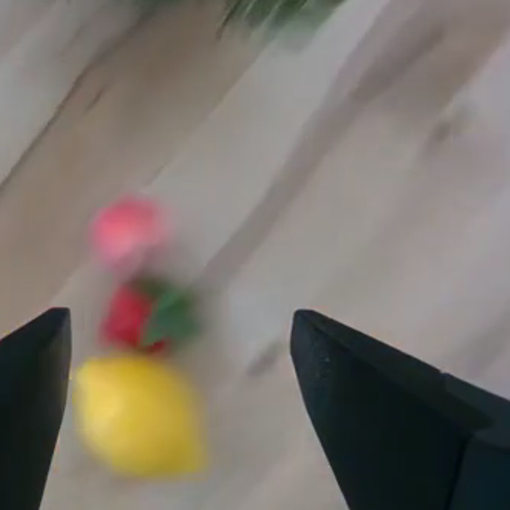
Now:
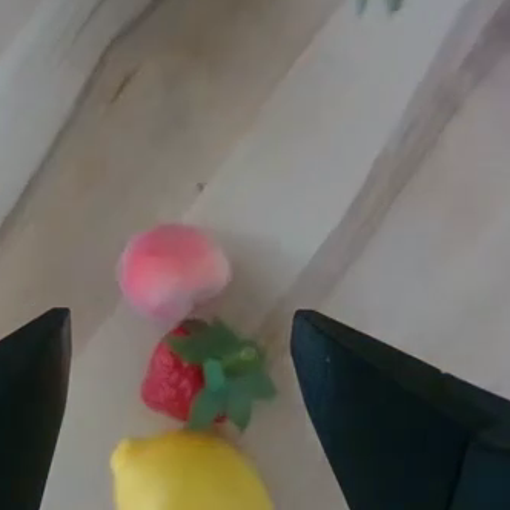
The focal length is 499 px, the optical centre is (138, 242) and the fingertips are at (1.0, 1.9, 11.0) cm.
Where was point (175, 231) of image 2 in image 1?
[136, 202]
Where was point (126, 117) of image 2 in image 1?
[99, 121]
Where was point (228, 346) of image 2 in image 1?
[171, 291]
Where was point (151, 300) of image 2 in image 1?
[113, 253]
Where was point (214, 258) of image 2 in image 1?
[163, 227]
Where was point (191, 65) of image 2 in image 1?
[150, 87]
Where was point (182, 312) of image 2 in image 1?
[137, 264]
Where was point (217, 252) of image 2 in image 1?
[165, 222]
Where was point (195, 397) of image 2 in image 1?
[144, 329]
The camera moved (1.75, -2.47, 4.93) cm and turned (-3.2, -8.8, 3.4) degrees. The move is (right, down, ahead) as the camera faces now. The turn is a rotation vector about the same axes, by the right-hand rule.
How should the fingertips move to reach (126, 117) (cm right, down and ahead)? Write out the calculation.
Same point in image 1: (99, 121)
Lens distortion: small
Corrected for the turn = (99, 121) rotated by (3.2, 8.8, -3.4) degrees = (168, 91)
Shift in x = 168 − 126 = 42 px
Pixels from centre = 168 − 138 = 30 px
Depth = (focal length × move right − pixels from centre × move ahead) / shift = (499 × 1.75 − 30 × 4.93) / 42 = (873.25 − 147.9) / 42 = 725.35 / 42 = 17.3 cm
Right of the camera = (x − centre x) × depth / focal length = (126 − 138) × 17.3 / 499 = -0.4 cm
Down from the camera = (y − centre y) × depth / focal length = (117 − 242) × 17.3 / 499 = -4.3 cm
From the fingertips = (right, down, depth) − fingertips = (-0.4, -4.3, 17.3) − (1.0, 1.9, 11.0) = (-1.4, -6.2, 6.3) cm
Between the fingers? no
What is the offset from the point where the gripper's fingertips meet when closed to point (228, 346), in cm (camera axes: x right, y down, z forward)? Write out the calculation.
Same point in image 1: (171, 291)
Lens distortion: small
Corrected for the turn = (171, 291) rotated by (3.2, 8.8, -3.4) degrees = (251, 259)
Shift in y = 259 − 346 = -87 px
Pixels from centre = 259 − 242 = 17 px
Depth = (focal length × move down − pixels from centre × move ahead) / shift = (499 × (-2.47) − 17 × 4.93) / (-87) = (-1232.53 − 83.81) / (-87) = -1316.34 / (-87) = 15.1 cm
Right of the camera = (x − centre x) × depth / focal length = (228 − 138) × 15.1 / 499 = 2.7 cm
Down from the camera = (y − centre y) × depth / focal length = (346 − 242) × 15.1 / 499 = 3.1 cm
From the fingertips = (right, down, depth) − fingertips = (2.7, 3.1, 15.1) − (1.0, 1.9, 11.0) = (1.7, 1.2, 4.1) cm
Between the fingers? no
